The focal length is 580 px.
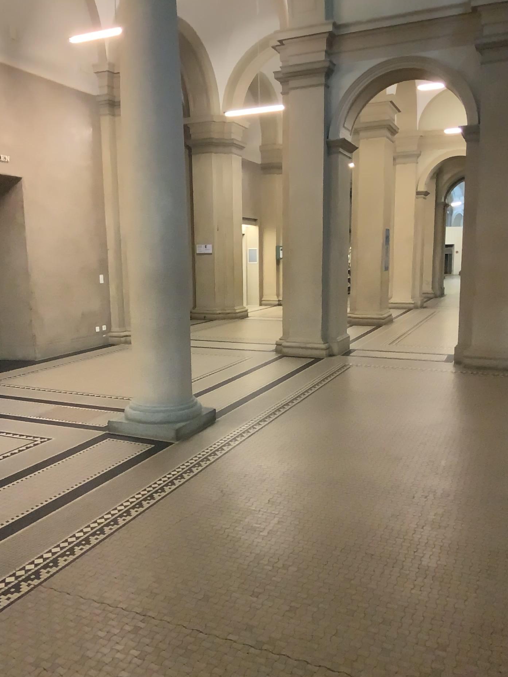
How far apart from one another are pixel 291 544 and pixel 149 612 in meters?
0.88

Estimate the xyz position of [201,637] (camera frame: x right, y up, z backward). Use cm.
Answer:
(-21, -122, -238)

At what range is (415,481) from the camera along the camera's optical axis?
3917 mm

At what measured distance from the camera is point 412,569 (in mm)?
2875

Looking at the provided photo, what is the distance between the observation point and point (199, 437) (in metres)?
4.94

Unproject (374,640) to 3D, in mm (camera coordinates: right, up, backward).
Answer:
(484, -1217, -2354)

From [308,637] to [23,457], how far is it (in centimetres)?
286

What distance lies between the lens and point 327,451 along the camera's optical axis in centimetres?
453

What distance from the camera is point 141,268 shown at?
492 centimetres

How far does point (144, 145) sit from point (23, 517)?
10.1 ft

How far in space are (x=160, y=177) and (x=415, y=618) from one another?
3.85 meters

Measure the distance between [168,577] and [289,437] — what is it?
2.21m

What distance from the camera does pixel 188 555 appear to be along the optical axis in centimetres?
301

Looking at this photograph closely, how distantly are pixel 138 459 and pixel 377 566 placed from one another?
2.14 meters

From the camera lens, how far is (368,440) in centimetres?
473

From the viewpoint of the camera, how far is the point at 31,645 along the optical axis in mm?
2329

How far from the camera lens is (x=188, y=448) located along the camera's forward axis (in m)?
4.68

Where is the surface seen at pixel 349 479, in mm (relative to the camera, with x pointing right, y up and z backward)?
(653, -960, -3985)
